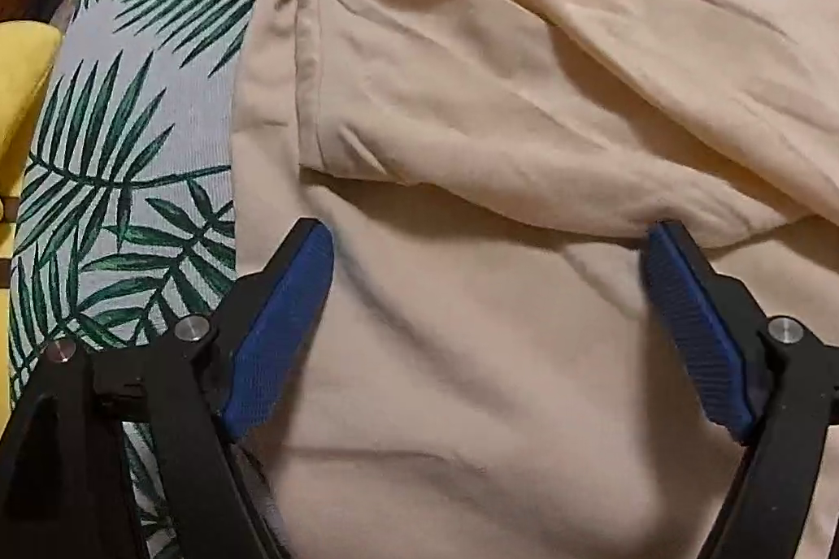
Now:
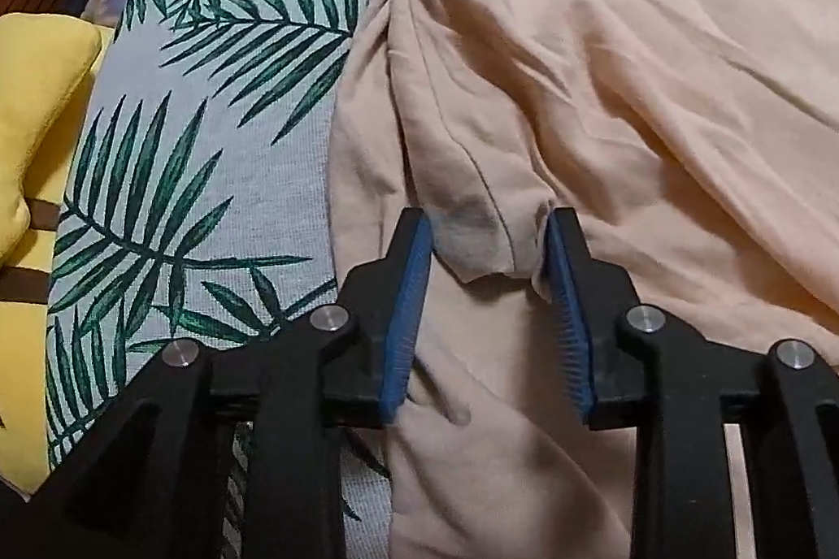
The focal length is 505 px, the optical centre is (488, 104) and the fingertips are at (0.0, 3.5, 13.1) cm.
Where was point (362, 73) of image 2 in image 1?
[276, 13]
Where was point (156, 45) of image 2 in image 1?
[110, 16]
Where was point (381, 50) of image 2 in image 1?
out of view
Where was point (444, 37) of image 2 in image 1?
out of view
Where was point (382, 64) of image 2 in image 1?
[295, 4]
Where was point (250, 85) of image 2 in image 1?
[191, 34]
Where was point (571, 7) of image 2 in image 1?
out of view
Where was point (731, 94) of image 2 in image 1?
out of view
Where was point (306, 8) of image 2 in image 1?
out of view
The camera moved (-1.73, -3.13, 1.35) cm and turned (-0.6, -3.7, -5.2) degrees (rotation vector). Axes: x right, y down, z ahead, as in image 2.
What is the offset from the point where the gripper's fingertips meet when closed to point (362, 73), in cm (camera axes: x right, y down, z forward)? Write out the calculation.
Same point in image 1: (276, 13)
Lens distortion: too large to triangulate
Depth by eye ~ 14.6 cm
Right of the camera = (x - centre x) * depth / focal length = (362 - 488) * 14.6 / 505 = -3.6 cm
Down from the camera = (y - centre y) * depth / focal length = (73 - 104) * 14.6 / 505 = -0.9 cm
From the fingertips = (right, down, depth) - fingertips = (-3.6, -0.9, 14.6) - (0.0, 3.5, 13.1) = (-3.6, -4.4, 1.5) cm
Between the fingers? no
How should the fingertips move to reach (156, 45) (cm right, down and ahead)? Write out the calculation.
Same point in image 1: (110, 16)
Lens distortion: too large to triangulate
Depth by eye ~ 17.0 cm
Right of the camera ~ -13.3 cm
Down from the camera ~ -2.4 cm
From the fingertips = (right, down, depth) - fingertips = (-13.3, -2.4, 17.0) - (0.0, 3.5, 13.1) = (-13.3, -5.9, 3.9) cm
Between the fingers? no
